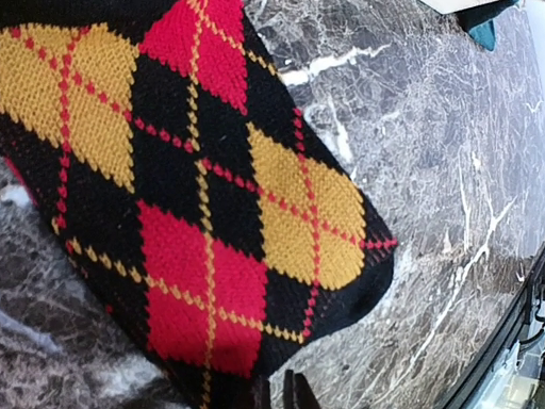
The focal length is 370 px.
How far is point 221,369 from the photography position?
0.093 meters

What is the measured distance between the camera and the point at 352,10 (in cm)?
15.0

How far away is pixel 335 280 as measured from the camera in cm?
11.0

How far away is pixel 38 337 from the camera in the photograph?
75 mm

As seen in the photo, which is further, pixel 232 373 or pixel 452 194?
pixel 452 194

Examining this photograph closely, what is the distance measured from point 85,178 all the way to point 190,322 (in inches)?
1.67

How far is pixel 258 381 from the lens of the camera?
0.286 ft

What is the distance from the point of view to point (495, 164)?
281 millimetres

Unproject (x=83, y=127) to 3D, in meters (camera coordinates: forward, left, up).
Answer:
(0.073, 0.042, 0.017)

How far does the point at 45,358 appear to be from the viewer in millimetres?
76

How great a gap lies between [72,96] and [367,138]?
12.1 centimetres

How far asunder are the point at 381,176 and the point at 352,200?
65 mm

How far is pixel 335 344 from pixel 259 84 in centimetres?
10.7

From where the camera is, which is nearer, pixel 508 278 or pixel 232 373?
pixel 232 373

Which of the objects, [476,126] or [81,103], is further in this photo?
[476,126]

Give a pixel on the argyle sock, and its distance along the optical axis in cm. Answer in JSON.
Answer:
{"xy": [182, 205], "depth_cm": 8.6}

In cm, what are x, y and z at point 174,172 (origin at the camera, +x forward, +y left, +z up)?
(8.6, 2.4, 0.8)

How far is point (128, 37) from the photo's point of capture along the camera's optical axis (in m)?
0.076
